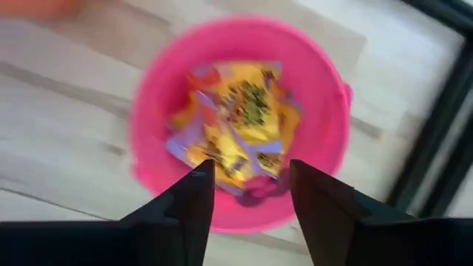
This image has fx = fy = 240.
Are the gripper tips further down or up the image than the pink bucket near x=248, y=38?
The gripper tips are further down in the image.
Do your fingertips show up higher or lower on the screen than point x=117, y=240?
In the photo, the fingertips appear higher than point x=117, y=240.
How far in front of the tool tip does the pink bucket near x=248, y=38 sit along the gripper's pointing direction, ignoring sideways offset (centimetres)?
8.0 cm ahead.
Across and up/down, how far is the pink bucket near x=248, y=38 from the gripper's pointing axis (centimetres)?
Move 0.2 cm left and 5.8 cm up.
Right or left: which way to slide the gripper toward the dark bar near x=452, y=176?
My answer: right.
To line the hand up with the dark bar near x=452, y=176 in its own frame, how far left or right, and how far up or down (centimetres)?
The gripper should go 26.5 cm right and 10.5 cm down.
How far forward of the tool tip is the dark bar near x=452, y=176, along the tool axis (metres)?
The dark bar near x=452, y=176 is 0.167 m ahead.
